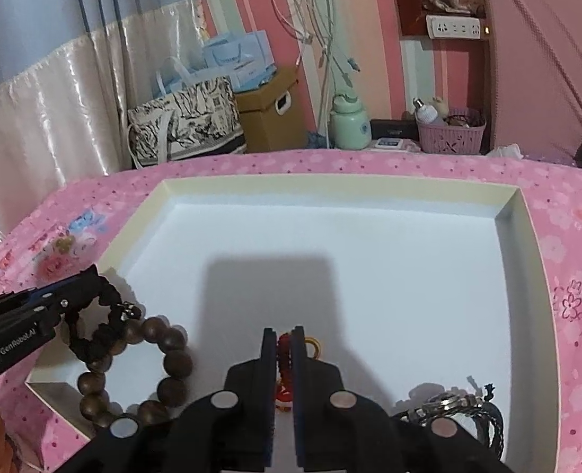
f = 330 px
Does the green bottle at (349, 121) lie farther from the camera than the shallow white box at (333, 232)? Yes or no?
yes
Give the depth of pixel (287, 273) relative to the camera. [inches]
9.2
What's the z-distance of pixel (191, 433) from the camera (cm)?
6.2
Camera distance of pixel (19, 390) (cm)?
19.3
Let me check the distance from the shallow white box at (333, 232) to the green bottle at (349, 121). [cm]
69.7
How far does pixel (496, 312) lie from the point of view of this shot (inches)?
6.8
